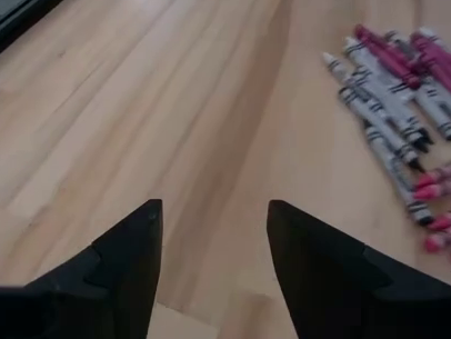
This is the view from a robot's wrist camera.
### Is the pink crayon at (431,242) to be moved right or left in the image to line up with the gripper, which stays still?
left

### In the frame, is the silvery-grey crayon at (417,207) left or right of the gripper jaws?
right

### If the gripper moves 0.051 meters forward, will its fingertips overshoot the pink crayon at (431,242)? Yes or no?
no

